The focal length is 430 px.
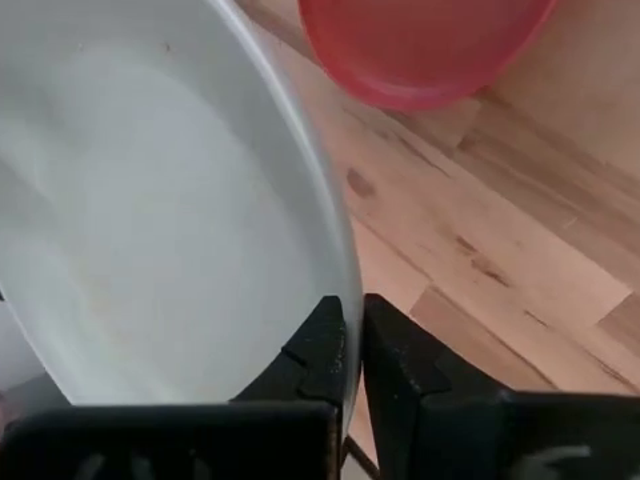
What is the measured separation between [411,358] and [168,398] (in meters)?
0.137

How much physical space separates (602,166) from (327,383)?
0.868ft

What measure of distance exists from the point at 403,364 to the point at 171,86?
10.2 centimetres

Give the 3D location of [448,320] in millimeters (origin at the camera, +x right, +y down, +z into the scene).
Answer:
(105, 66, 355)

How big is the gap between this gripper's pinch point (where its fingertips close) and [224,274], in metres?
0.053

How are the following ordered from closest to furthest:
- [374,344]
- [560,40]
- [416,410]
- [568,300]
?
[416,410]
[374,344]
[560,40]
[568,300]

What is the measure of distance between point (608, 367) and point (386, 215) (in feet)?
0.622

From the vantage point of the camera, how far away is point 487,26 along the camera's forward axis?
0.880 feet

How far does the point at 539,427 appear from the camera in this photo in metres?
0.035

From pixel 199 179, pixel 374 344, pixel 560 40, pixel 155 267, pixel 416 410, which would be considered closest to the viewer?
pixel 416 410

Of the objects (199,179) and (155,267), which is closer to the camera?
(199,179)

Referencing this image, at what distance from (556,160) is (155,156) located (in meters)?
0.244

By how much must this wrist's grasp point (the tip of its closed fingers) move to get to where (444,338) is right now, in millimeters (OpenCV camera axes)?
(96, 63, 253)

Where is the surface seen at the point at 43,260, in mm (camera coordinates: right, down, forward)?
(-122, 9, 186)

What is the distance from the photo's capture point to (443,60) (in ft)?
0.955

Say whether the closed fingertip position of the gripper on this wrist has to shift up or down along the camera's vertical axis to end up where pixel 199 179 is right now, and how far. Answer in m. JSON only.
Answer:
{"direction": "up", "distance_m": 0.037}

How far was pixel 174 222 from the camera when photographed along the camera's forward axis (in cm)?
14.9

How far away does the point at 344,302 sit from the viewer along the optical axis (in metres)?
0.094

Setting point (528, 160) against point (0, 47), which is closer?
point (0, 47)

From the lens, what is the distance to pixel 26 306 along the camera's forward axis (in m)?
0.190

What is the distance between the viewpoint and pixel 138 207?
157 millimetres

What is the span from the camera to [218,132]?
0.124 meters

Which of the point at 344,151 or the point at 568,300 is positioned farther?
the point at 344,151

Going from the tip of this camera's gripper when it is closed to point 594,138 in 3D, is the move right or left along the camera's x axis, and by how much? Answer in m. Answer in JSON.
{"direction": "right", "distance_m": 0.154}

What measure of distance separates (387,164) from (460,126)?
0.069 m

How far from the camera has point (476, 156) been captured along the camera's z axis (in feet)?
1.007

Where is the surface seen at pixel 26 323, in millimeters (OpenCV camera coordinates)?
(-133, 38, 190)
